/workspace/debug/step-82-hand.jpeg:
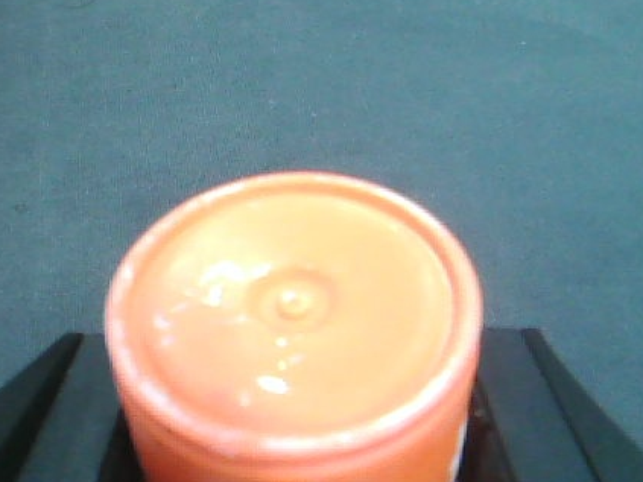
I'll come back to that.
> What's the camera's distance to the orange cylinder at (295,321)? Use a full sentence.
Relative to the camera, the orange cylinder at (295,321) sits at a depth of 0.092 m.
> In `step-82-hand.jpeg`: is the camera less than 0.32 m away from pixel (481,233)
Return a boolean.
false
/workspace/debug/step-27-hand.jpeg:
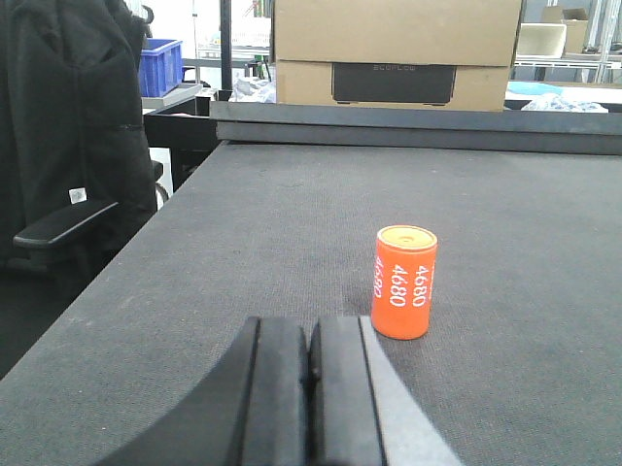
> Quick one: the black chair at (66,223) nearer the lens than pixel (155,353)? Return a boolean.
false
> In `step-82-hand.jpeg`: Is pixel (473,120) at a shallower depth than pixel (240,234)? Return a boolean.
false
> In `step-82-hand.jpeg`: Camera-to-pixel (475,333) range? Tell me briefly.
The depth of pixel (475,333) is 0.090 m.
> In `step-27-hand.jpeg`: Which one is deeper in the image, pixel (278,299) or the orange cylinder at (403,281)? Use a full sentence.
Of the orange cylinder at (403,281) and pixel (278,299), the more remote from the camera is pixel (278,299).
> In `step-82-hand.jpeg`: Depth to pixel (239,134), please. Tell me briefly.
From the lens, pixel (239,134) is about 0.587 m away.
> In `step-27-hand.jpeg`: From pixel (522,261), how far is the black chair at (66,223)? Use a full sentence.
Pixel (522,261) and the black chair at (66,223) sit about 0.699 m from each other.
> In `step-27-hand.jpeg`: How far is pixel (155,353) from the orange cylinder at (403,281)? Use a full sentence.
The distance from pixel (155,353) to the orange cylinder at (403,281) is 0.190 m.
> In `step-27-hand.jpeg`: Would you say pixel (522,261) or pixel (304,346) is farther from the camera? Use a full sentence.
Checking pixel (522,261) against pixel (304,346), the farther from the camera turns out to be pixel (522,261).
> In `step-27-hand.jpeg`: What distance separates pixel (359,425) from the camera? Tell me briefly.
The picture puts pixel (359,425) at a depth of 0.075 m.
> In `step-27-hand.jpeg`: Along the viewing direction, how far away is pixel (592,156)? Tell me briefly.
The z-distance from the camera to pixel (592,156) is 0.922 m.
